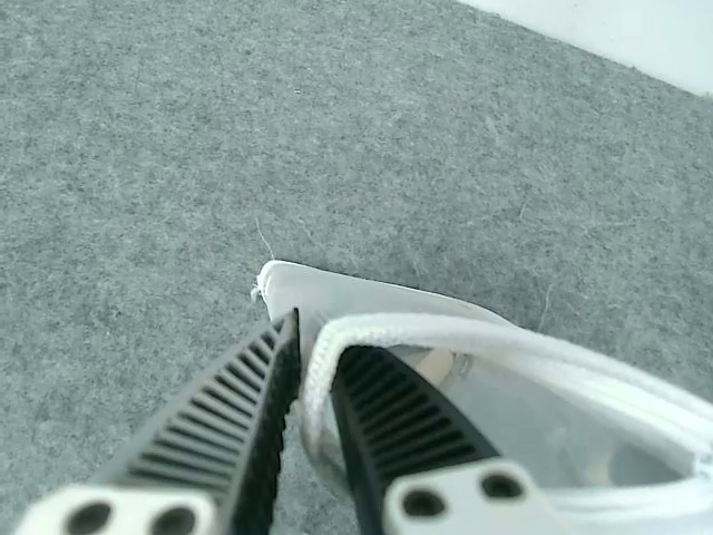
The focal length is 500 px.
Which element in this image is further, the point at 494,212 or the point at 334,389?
the point at 494,212

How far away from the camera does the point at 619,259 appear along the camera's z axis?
0.327m

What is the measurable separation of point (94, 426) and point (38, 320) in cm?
6.7

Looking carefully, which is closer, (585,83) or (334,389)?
(334,389)

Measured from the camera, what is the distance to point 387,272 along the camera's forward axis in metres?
0.310

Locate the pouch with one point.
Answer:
[379, 304]

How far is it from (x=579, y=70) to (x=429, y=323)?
1.166 ft

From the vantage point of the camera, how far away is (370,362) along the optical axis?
111 millimetres

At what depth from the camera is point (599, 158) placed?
35.8 centimetres

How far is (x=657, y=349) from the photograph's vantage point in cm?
31.0

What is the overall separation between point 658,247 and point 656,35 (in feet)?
0.574

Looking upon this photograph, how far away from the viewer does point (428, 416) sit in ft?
0.309

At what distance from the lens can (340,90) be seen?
359mm

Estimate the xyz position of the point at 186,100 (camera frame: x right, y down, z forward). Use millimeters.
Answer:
(-114, -116, 340)

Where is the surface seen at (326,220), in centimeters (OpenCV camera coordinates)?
(-1.8, -3.4, 32.1)

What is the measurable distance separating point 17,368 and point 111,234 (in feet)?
0.286

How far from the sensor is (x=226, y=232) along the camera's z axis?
309mm

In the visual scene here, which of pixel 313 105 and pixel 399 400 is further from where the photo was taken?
pixel 313 105
